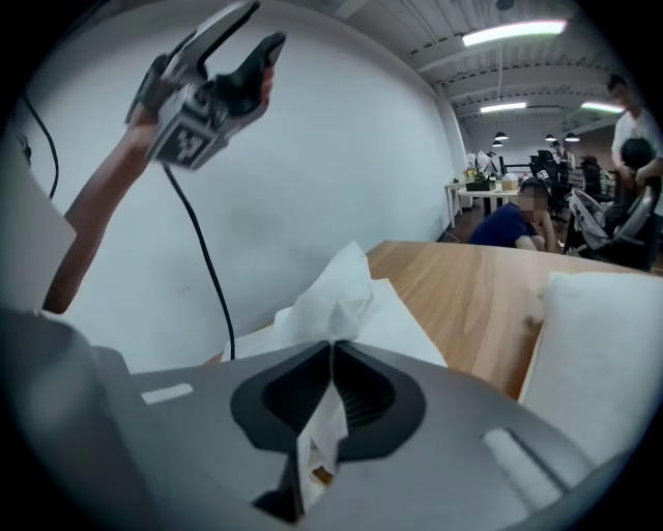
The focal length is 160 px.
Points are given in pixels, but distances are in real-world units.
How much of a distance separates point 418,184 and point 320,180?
50.04 inches

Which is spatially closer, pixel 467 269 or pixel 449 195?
pixel 467 269

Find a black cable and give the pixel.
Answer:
[209, 263]

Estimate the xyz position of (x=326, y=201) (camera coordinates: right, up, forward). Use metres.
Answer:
(-0.031, 0.341, 0.809)

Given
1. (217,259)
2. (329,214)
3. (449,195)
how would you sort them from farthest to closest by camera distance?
(449,195) → (329,214) → (217,259)

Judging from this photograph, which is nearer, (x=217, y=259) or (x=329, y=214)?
(x=217, y=259)

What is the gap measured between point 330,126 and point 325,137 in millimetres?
104

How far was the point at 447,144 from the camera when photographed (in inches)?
87.32

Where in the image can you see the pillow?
(606, 354)

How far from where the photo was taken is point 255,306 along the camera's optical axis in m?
0.650

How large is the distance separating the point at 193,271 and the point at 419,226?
6.075 ft

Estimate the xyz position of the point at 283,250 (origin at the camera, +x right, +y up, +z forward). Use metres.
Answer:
(-0.228, 0.066, 0.702)

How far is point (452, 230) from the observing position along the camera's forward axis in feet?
7.383

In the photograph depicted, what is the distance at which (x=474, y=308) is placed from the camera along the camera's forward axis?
223 millimetres

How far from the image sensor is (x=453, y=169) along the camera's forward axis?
245.7 centimetres

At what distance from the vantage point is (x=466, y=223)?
2320 millimetres

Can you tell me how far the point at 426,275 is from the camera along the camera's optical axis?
36.0 centimetres

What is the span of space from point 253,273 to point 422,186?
6.132 feet

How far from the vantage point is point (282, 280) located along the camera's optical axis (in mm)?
717
